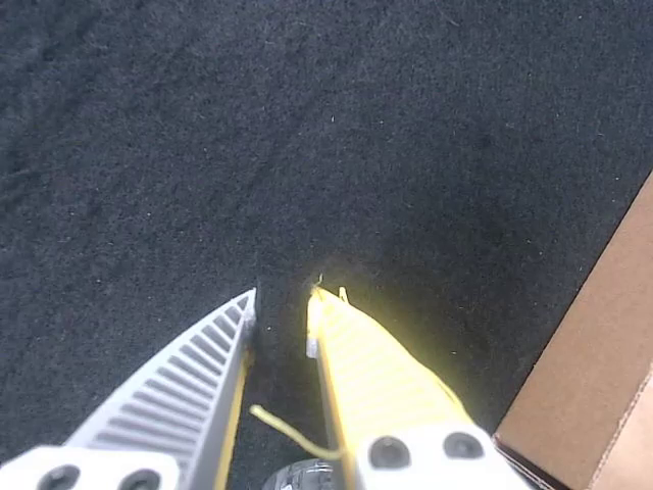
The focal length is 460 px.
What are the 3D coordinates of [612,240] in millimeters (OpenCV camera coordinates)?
(121, 0, 189)

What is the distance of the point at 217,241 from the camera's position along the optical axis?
156 millimetres

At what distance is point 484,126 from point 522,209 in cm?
3.6

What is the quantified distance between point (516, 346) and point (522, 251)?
37 mm

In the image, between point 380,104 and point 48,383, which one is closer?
point 48,383

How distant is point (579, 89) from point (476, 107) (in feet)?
0.151

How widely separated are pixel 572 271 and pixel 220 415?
0.505ft

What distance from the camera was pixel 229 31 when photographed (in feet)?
0.514

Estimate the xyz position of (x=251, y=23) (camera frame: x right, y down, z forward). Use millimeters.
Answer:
(-21, -73, 158)

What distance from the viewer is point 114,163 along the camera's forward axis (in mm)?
149

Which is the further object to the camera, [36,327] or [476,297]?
[476,297]

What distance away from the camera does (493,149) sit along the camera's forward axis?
0.178 metres

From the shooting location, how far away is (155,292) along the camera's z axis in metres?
0.152

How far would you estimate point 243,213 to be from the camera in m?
0.158

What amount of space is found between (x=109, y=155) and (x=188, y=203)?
2.8 cm

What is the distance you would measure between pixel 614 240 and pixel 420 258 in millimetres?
83

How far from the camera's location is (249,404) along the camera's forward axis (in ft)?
0.523

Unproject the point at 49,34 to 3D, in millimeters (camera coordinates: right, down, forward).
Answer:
(-83, -64, 146)

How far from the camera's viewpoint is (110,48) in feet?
0.489

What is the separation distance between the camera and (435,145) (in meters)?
0.173

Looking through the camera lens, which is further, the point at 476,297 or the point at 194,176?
the point at 476,297
